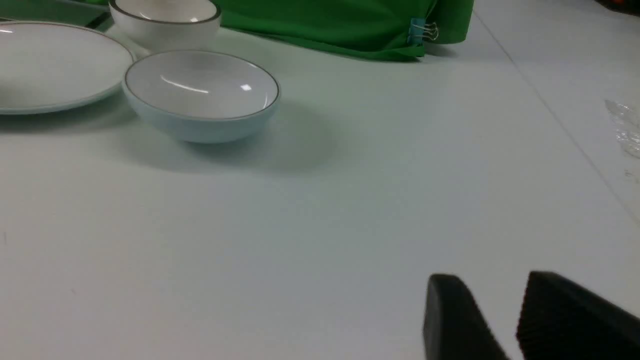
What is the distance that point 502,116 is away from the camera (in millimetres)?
545

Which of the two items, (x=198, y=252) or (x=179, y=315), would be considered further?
(x=198, y=252)

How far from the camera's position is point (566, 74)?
70.5cm

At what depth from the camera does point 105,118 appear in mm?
405

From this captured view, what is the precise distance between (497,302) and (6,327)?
288 millimetres

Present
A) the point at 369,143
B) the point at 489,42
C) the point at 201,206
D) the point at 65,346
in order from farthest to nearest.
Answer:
the point at 489,42 → the point at 369,143 → the point at 201,206 → the point at 65,346

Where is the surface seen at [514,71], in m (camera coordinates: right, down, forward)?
(0.275, -0.173, 0.677)

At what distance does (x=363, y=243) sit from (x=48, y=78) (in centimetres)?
34.8

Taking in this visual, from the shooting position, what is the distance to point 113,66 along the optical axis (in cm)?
45.5

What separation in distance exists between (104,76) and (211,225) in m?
0.229

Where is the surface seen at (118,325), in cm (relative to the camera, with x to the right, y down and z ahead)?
(-11.4, 7.4, 24.7)

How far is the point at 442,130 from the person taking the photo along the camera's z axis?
488 millimetres

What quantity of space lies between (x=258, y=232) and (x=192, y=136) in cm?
10.0

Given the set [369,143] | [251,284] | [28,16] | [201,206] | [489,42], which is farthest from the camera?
[489,42]

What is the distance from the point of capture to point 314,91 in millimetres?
519

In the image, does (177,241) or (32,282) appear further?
(177,241)

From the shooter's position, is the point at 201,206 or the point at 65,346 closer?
the point at 65,346

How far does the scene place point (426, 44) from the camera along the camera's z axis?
0.718 meters

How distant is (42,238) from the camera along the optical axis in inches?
11.29

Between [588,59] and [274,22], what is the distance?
55.1 cm

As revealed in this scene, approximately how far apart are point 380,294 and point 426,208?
0.107 metres

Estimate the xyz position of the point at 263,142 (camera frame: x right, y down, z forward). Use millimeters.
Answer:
(-60, -42, 414)

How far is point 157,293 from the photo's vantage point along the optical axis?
267 millimetres
